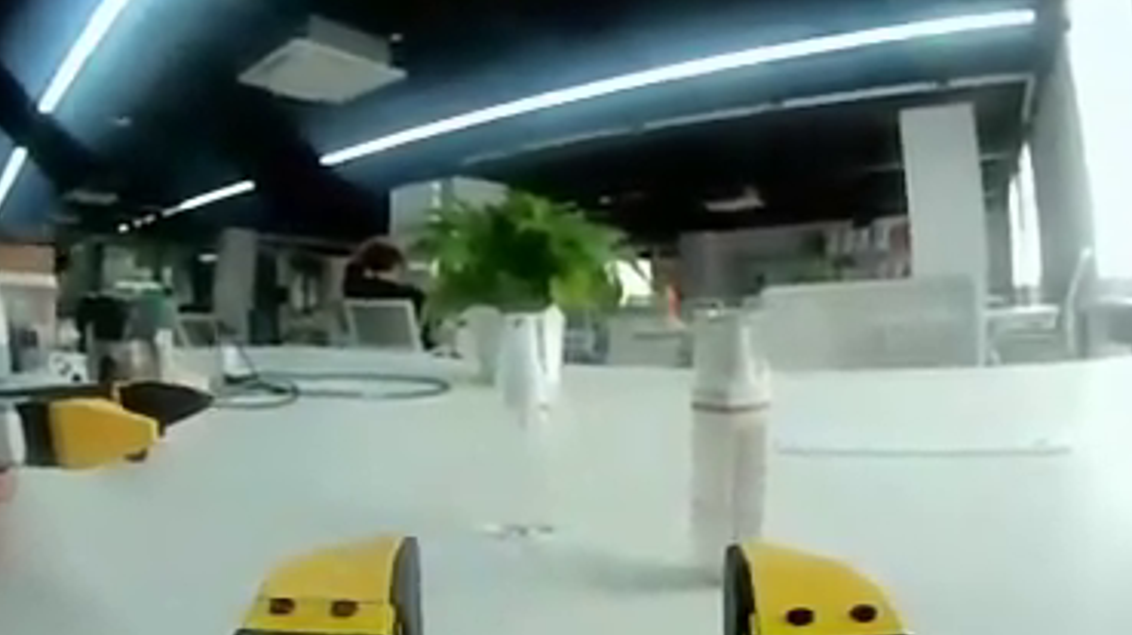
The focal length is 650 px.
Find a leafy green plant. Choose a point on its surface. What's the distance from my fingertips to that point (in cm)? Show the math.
Where the fingertips would meet: pixel (647, 504), depth ~ 12.8 cm
Leafy green plant: pixel (526, 250), depth ~ 96.5 cm
Ahead = object depth - fingertip depth = 96.5 - 12.8 = 83.7 cm
Right of the fingertips ~ -11.1 cm
Down from the fingertips ~ -3.8 cm
Straight-line distance = sqrt(ahead**2 + right**2 + down**2) = sqrt(83.7**2 + (-11.1)**2 + (-3.8)**2) = 84.5 cm
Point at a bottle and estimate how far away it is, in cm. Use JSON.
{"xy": [731, 372], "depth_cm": 26.5}
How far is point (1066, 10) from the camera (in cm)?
318.3
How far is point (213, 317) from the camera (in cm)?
505.0
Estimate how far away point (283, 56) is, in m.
3.785
